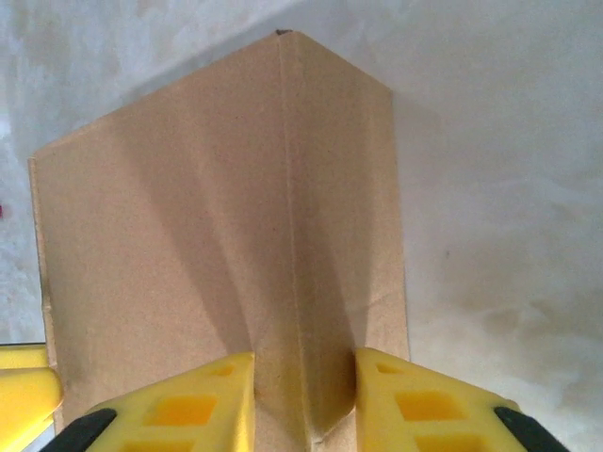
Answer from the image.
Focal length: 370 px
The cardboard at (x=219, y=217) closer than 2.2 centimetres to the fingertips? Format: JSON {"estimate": false}
